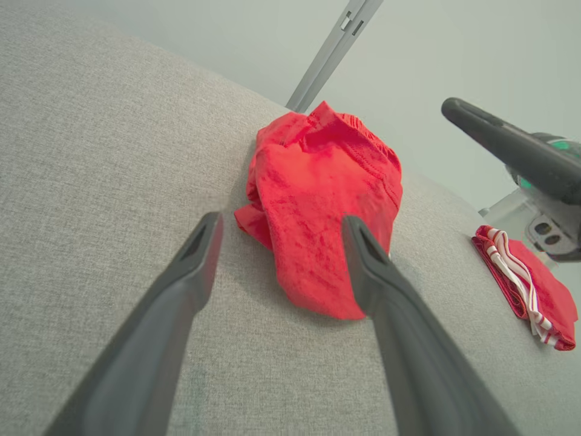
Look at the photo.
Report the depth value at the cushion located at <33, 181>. I'd say 161 mm.
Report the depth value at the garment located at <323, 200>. I'd say 191 mm.
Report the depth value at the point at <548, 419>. I'd say 338 mm.
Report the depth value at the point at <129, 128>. I'd say 225 mm.
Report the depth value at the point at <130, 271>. I'd say 166 mm.
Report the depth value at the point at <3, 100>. I'd say 178 mm.
